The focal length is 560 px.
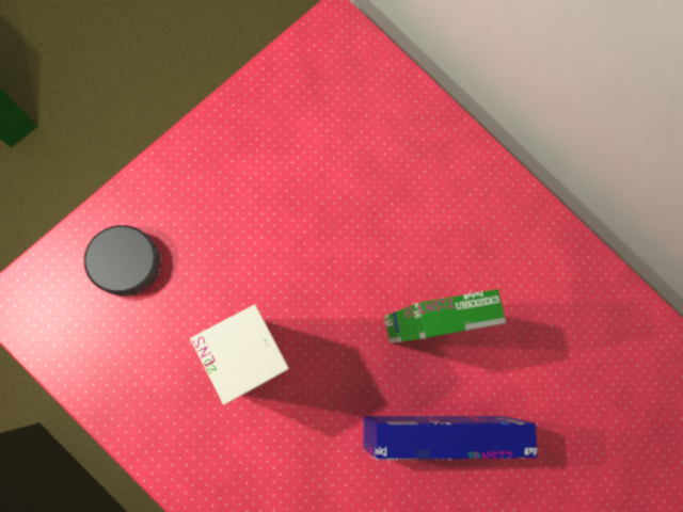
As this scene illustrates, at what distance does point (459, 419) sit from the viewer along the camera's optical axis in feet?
2.23

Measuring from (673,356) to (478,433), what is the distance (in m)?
0.34

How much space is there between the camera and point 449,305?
1.885 feet

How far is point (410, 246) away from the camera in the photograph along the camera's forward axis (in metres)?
0.76

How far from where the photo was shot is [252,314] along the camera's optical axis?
20.99 inches

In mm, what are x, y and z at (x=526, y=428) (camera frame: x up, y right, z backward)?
(-198, 213, -647)

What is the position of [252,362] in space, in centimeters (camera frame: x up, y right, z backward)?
(-9.9, -8.3, -52.5)

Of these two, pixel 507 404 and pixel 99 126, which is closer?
pixel 507 404

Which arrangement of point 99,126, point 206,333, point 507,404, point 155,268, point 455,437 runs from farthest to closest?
point 99,126, point 507,404, point 155,268, point 455,437, point 206,333

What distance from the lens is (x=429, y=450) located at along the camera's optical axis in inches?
24.72

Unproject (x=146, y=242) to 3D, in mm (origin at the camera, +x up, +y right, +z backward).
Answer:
(16, -236, -681)

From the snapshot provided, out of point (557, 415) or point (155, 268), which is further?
point (557, 415)

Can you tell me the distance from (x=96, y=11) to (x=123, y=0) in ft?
0.29

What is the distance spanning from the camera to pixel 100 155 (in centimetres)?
164.9

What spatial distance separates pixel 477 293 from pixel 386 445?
0.20 meters

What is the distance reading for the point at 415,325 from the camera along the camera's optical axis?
595mm

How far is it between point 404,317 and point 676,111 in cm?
37.0

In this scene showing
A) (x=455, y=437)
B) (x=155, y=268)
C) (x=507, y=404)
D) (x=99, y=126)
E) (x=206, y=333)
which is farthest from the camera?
(x=99, y=126)

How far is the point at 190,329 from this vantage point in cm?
70.3

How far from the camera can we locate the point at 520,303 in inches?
30.16

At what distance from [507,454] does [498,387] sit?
11.7 centimetres

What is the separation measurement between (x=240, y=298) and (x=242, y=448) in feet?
0.60

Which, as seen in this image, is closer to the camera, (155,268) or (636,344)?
(155,268)
